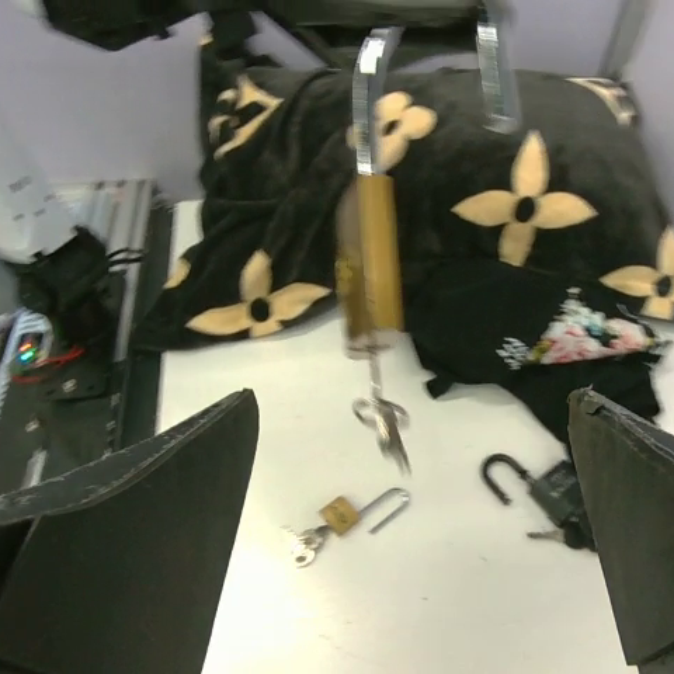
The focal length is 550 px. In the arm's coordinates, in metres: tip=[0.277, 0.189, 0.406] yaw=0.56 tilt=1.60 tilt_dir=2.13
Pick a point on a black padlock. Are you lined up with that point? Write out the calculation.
Black padlock: pixel (555, 490)
Where the gripper would land if it went straight down: (361, 670)
Gap right in the image ≈ 0.183 m
Gap up in the image ≈ 0.155 m
Image right, in the arm's axes = (cos(yaw), sin(yaw)) = (cos(0.56), sin(0.56)) = (0.847, 0.531)
Image up, in the arm's axes = (-sin(yaw), cos(yaw)) = (-0.531, 0.847)
Move = gap right * image right + gap up * image up = 0.183 * (0.847, 0.531) + 0.155 * (-0.531, 0.847) = (0.073, 0.228) m
Goal = tip + move = (0.277, 0.189) + (0.073, 0.228) = (0.350, 0.417) m
Distance to move = sqrt(0.073^2 + 0.228^2) = 0.239 m
Lined up (within 0.02 m)? 0.239 >= 0.02, so no
